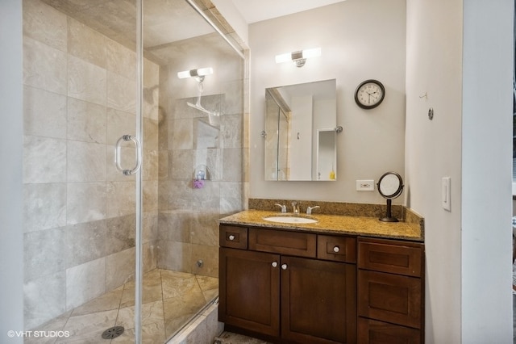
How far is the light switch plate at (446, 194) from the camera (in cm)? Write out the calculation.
Edge pixels: (446, 176), (446, 211)
Physical size ≈ 13.3 cm
Size in pixels = 211 − 176 = 35 px
Focal length ≈ 230 px
Depth = focal length × physical size / size in pixels = 230 × 13.3 / 35 = 87.4 cm
